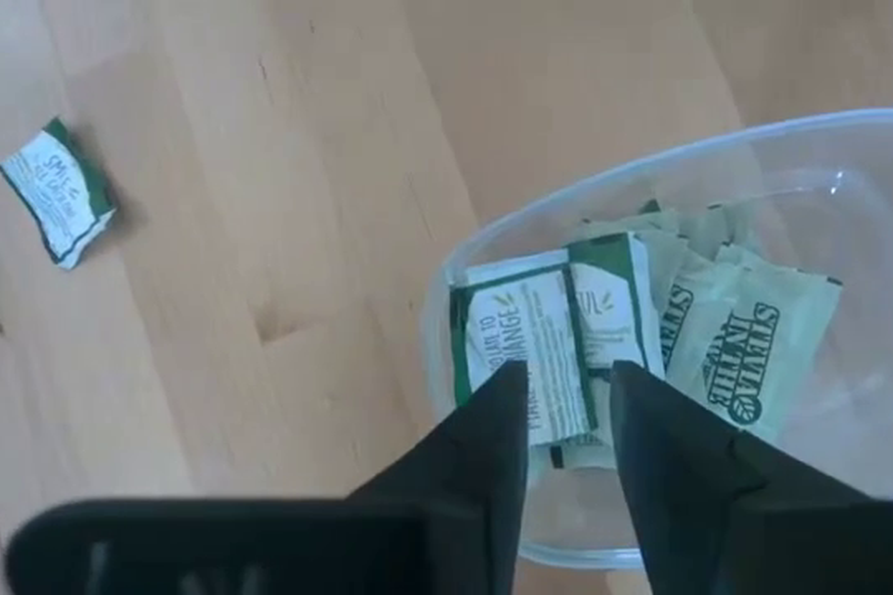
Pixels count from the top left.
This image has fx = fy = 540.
the bin @ (885, 298) sideways distance from gripper: right 10.4 cm
the bin @ (885, 298) offset from the gripper tips along pointing direction: 6.1 cm
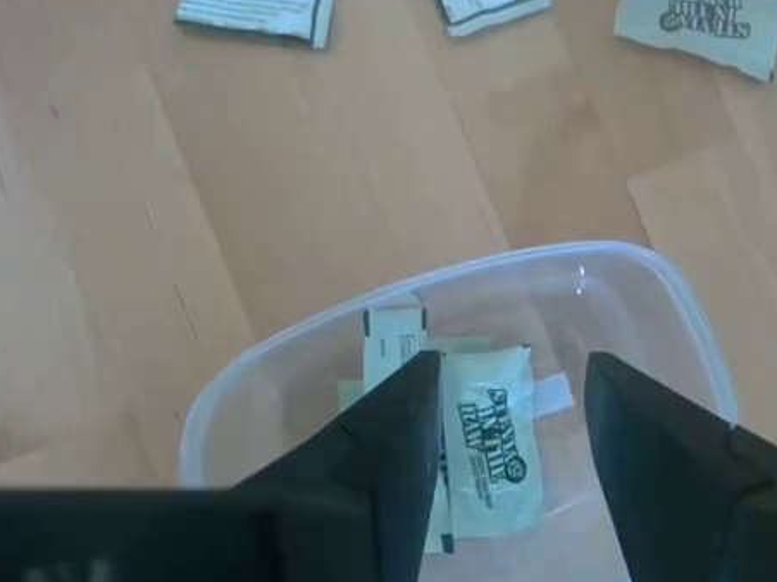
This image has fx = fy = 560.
the bin @ (627, 315) sideways distance from gripper: right 4.8 cm
the bin @ (627, 315) offset from the gripper tips along pointing direction: 8.7 cm
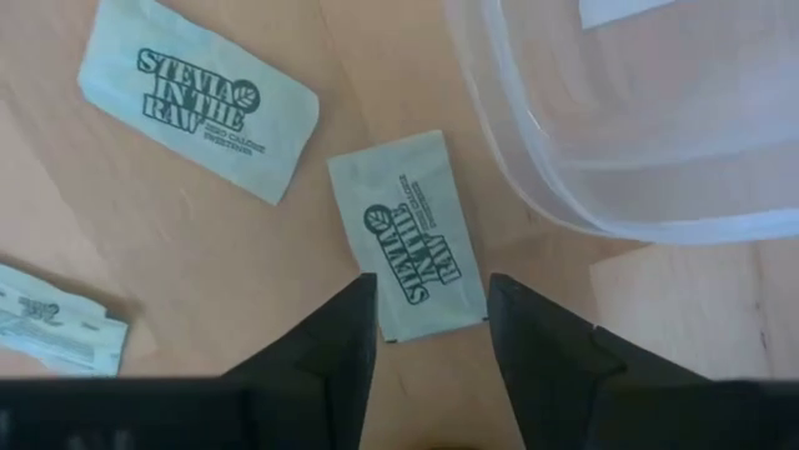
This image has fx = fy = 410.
the flat paper packet sideways distance from gripper: left 0.7 cm
the flat paper packet offset from the gripper tips along pointing direction: 1.4 cm
